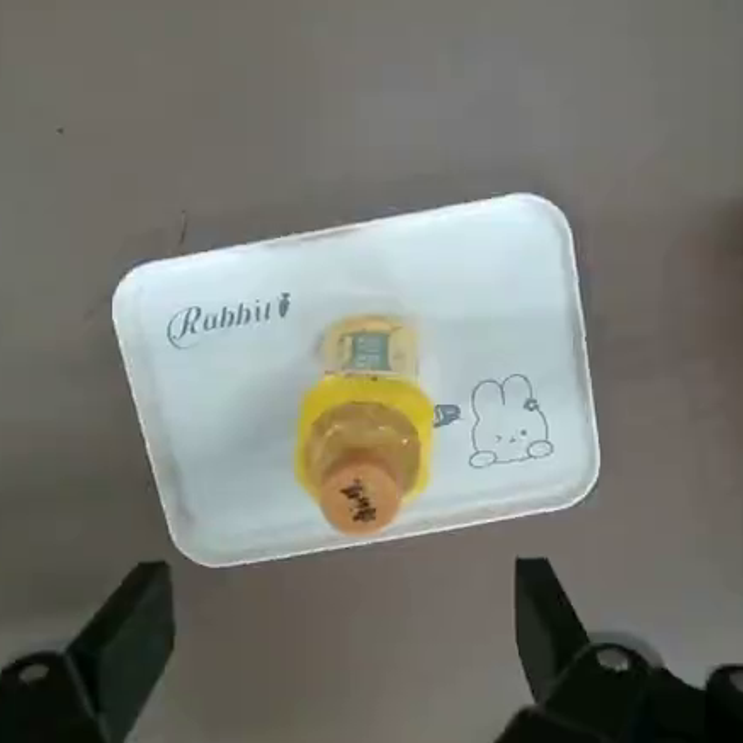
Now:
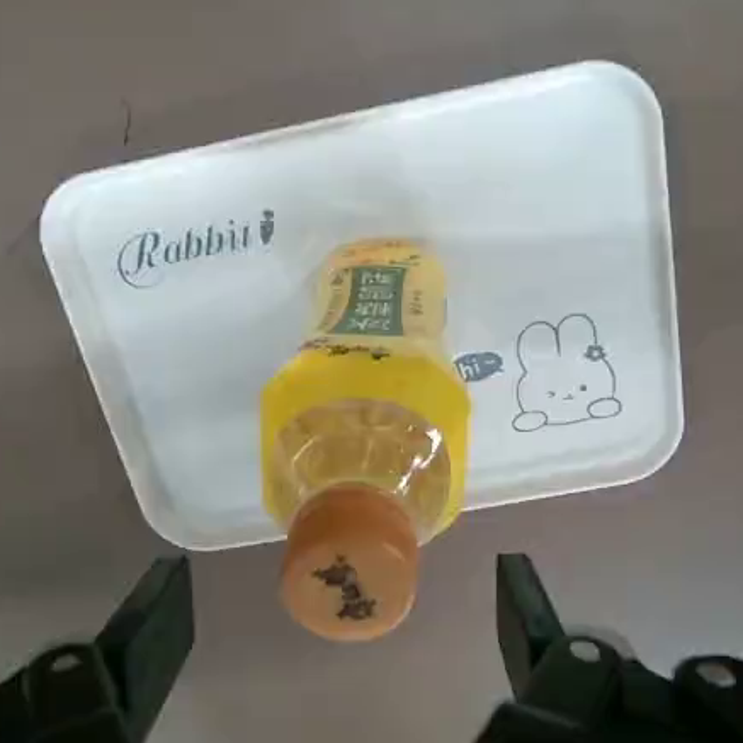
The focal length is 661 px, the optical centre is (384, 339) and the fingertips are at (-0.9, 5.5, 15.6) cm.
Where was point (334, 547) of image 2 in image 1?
[355, 471]
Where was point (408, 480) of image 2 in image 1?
[396, 448]
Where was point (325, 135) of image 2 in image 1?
[328, 239]
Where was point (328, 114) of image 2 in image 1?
[331, 226]
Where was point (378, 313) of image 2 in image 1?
[372, 360]
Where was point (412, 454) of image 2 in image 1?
[398, 435]
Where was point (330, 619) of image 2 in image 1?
[348, 521]
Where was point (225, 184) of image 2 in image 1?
[253, 273]
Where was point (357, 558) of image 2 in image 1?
[368, 481]
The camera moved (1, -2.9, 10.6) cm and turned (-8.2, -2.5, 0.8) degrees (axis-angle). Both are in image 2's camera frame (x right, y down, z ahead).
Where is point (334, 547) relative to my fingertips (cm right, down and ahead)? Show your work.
Match in image 1: (355, 471)
Lens distortion: small
Corrected for the turn = (355, 471) rotated by (8.2, 2.5, -0.8) degrees = (385, 375)
Parallax in y = 375 - 547 = -172 px
Pixels from centre = 375 - 339 = 36 px
Depth = (focal length * move down - pixels from centre * move ahead) / parallax = (661 * (-2.9) - 36 * 10.6) / (-172) = (-1916.9 - 381.6) / (-172) = -2298.5 / (-172) = 13.4 cm
Right of the camera = (x - centre x) * depth / focal length = (334 - 384) * 13.4 / 661 = -1.0 cm
Down from the camera = (y - centre y) * depth / focal length = (547 - 339) * 13.4 / 661 = 4.2 cm
From the fingertips = (right, down, depth) - fingertips = (-1.0, 4.2, 13.4) - (-0.9, 5.5, 15.6) = (-0.1, -1.3, -2.2) cm
If I closed now, would that point be between the fingertips? maybe
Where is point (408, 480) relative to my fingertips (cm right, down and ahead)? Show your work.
Match in image 1: (396, 448)
Lens distortion: small
Corrected for the turn = (396, 448) rotated by (8.2, 2.5, -0.8) degrees = (425, 352)
Parallax in y = 352 - 480 = -128 px
Pixels from centre = 352 - 339 = 13 px
Depth = (focal length * move down - pixels from centre * move ahead) / parallax = (661 * (-2.9) - 13 * 10.6) / (-128) = (-1916.9 - 137.8) / (-128) = -2054.7 / (-128) = 16.1 cm
Right of the camera = (x - centre x) * depth / focal length = (408 - 384) * 16.1 / 661 = 0.6 cm
Down from the camera = (y - centre y) * depth / focal length = (480 - 339) * 16.1 / 661 = 3.4 cm
From the fingertips = (right, down, depth) - fingertips = (0.6, 3.4, 16.1) - (-0.9, 5.5, 15.6) = (1.5, -2.1, 0.5) cm
If I closed now, would that point be between the fingertips? no
